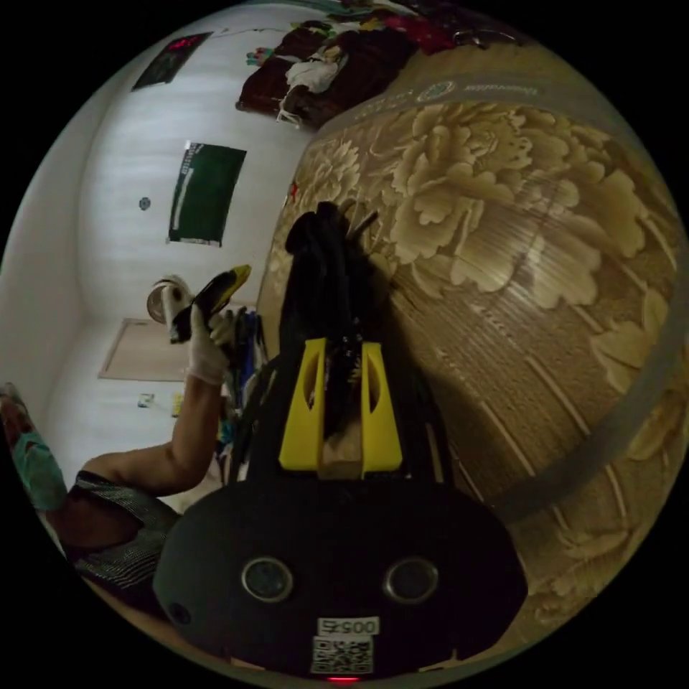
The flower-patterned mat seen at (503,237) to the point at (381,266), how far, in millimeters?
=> 155 millimeters.
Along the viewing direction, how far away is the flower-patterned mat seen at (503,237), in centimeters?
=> 12.5 centimeters.
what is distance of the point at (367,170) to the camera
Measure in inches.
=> 10.7 inches.
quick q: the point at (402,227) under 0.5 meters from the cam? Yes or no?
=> Yes.
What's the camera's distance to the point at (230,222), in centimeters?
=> 205.2 centimeters.
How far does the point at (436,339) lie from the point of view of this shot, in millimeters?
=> 185 millimeters.
